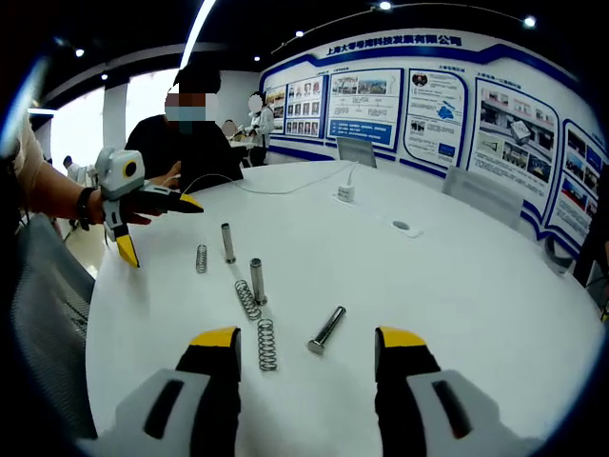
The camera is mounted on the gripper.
Input: What's the camera's distance to the point at (356, 172)?
Output: Roughly 88.1 centimeters.
Input: Does the point at (373, 121) or the point at (277, 151) sit farther from the camera?
Output: Looks like the point at (277, 151).
Input: Compute the depth of the point at (381, 264) in camera coordinates.
Output: I'd say 29.2 centimeters.
